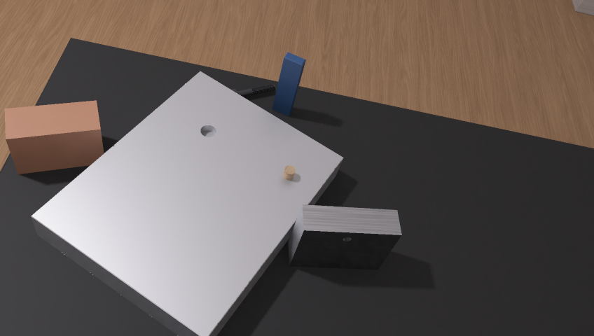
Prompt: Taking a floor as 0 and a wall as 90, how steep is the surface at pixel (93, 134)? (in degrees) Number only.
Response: 89

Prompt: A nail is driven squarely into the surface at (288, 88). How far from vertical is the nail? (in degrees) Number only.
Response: 90

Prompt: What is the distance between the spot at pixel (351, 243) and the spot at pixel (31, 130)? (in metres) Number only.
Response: 0.240

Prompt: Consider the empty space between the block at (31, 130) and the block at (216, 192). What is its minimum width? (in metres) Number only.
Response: 0.007

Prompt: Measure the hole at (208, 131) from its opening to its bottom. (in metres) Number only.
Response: 0.007

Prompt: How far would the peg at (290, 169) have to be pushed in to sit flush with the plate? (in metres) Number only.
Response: 0.008

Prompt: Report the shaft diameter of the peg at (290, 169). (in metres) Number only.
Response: 0.008

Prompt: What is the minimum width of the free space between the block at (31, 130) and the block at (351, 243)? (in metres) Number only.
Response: 0.157

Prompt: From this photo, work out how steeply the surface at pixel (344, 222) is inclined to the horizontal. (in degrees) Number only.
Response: 0

